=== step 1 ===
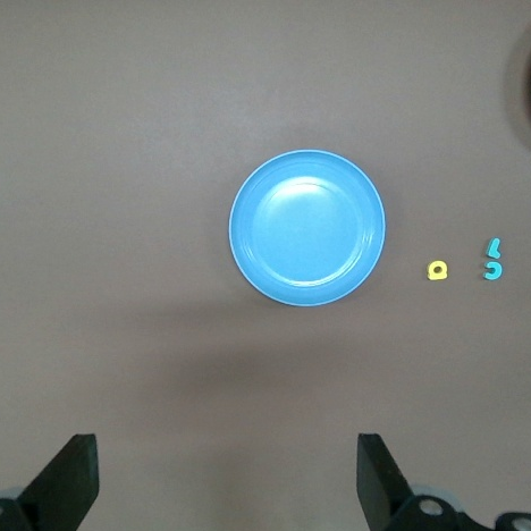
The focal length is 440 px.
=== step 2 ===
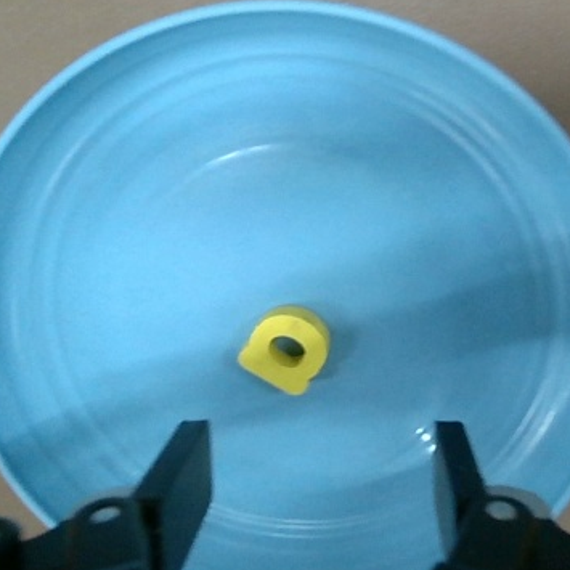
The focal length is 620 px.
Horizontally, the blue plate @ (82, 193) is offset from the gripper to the left.
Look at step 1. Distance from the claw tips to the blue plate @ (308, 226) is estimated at 43.2 centimeters.
